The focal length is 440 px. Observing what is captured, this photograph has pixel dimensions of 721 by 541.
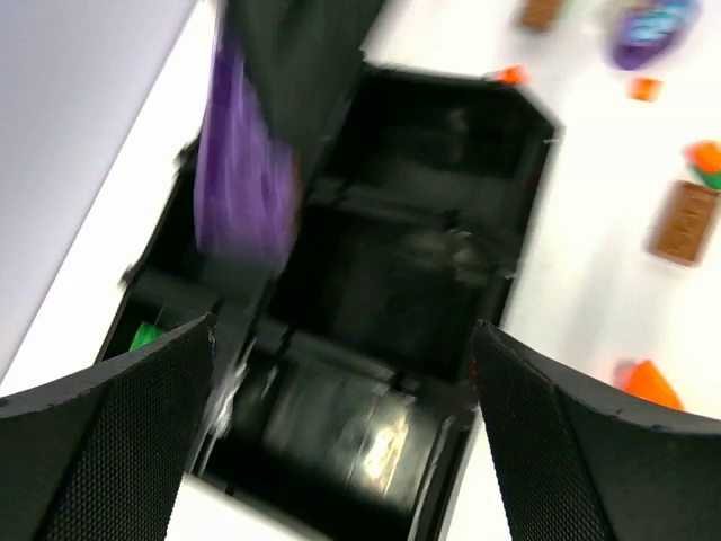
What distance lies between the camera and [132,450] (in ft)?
0.316

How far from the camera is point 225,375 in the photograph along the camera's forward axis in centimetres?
32.7

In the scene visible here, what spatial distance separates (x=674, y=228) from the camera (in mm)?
346

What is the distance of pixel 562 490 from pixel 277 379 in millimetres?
328

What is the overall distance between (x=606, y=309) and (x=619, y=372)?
50mm

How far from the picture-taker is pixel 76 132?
1.567 ft

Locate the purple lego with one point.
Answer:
(241, 169)

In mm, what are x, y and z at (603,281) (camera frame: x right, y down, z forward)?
(199, 6, 356)

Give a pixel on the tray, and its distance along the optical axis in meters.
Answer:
(530, 192), 0.349 meters

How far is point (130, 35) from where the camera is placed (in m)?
0.496

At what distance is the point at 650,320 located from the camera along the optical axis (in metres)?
0.340

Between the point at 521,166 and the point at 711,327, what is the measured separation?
0.187m

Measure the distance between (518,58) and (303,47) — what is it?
36.7 cm

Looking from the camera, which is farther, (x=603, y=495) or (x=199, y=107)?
(x=199, y=107)

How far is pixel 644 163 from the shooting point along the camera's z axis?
1.214ft

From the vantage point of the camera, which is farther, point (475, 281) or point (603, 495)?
point (475, 281)

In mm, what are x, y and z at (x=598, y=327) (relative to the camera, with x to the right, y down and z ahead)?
(191, 43, 349)

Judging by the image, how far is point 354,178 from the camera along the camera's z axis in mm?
423

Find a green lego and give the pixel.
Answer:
[145, 335]

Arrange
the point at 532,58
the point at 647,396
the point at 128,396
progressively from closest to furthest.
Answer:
the point at 128,396 → the point at 647,396 → the point at 532,58
